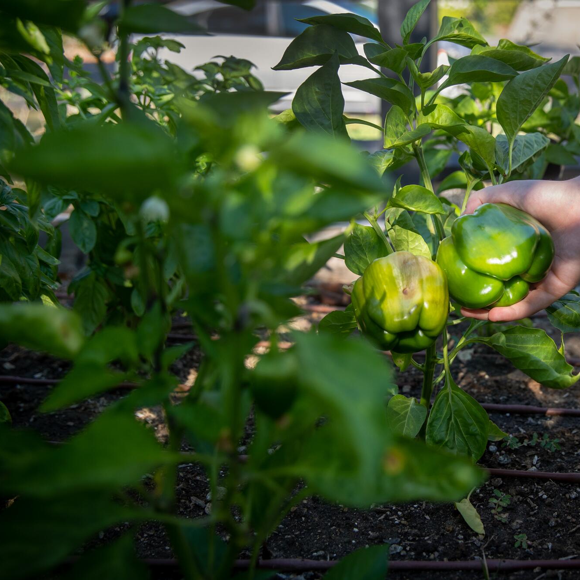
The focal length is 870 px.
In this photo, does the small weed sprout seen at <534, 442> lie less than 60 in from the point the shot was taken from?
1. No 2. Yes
2.
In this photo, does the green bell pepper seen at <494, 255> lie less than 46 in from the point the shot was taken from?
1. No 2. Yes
2.
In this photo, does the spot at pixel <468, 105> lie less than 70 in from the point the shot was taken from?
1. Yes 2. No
1.
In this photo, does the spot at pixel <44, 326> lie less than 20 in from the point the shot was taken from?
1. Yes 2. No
1.
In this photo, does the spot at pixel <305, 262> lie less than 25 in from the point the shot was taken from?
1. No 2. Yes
2.
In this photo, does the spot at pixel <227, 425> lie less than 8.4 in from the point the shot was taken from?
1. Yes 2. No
2.
